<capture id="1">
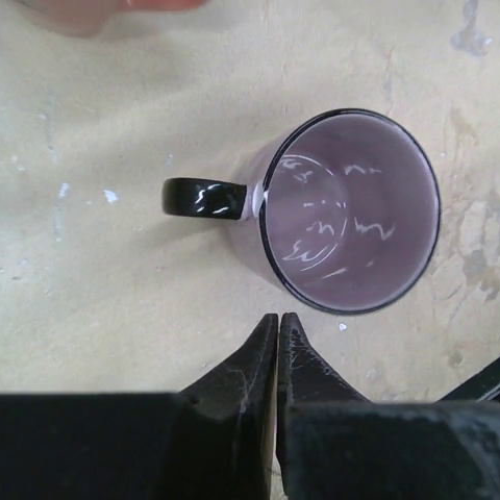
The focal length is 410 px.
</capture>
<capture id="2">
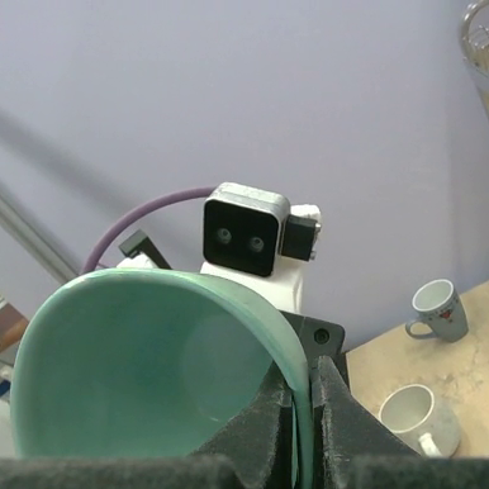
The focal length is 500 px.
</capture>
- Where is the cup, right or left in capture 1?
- right
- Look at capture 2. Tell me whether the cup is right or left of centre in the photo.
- right
